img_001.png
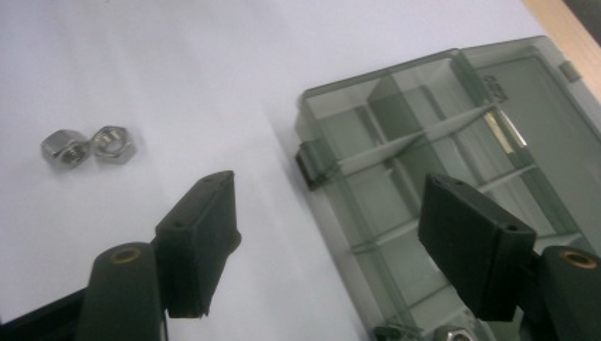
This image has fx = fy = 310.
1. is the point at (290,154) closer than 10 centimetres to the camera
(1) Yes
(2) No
2
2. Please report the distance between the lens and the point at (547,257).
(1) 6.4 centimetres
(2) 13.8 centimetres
1
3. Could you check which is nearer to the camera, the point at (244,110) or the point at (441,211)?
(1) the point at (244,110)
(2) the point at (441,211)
2
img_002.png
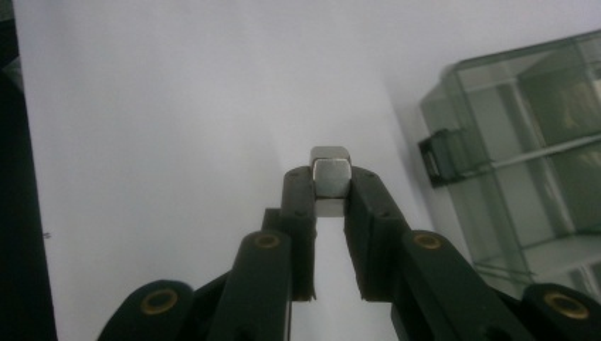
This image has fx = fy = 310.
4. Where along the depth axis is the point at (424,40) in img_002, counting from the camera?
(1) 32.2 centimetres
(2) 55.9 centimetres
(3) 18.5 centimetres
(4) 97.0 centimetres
3
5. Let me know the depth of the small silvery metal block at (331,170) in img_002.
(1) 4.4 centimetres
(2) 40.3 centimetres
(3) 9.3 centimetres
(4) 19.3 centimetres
3
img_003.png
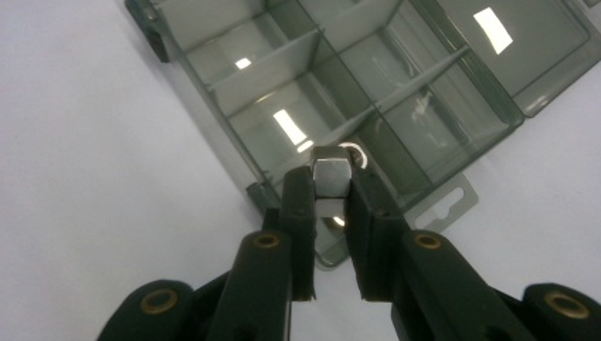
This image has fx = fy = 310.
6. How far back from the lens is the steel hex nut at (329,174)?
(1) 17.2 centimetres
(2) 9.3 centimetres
2
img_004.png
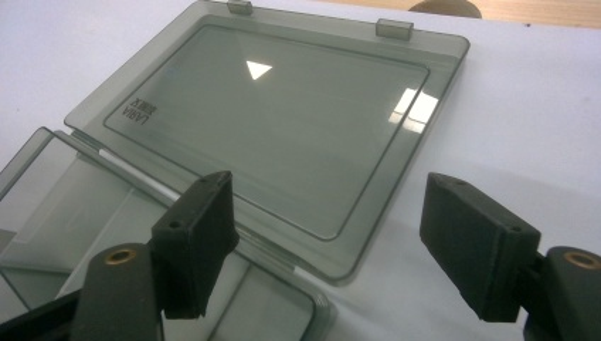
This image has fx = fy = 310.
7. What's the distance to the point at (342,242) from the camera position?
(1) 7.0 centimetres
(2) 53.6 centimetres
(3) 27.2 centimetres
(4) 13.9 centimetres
4
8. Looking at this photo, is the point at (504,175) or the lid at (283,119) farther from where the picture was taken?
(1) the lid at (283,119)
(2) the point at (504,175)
1
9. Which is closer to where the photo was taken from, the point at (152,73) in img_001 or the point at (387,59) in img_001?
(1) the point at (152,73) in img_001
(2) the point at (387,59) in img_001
1
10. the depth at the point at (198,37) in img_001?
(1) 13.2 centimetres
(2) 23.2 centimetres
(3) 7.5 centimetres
2
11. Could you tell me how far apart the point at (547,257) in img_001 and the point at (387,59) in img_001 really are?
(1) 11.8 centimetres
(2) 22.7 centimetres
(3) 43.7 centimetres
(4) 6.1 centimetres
2
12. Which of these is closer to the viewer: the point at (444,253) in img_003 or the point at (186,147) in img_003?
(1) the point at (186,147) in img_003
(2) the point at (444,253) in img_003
2
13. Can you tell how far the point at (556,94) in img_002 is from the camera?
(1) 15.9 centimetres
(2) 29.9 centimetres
1
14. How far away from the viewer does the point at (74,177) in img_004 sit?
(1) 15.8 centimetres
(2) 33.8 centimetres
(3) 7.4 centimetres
1
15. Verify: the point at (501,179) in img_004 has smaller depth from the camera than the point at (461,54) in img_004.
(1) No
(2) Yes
2
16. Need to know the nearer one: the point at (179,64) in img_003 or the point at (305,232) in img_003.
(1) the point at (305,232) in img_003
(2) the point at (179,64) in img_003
1
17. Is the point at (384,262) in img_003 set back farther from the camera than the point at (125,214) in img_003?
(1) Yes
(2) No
2
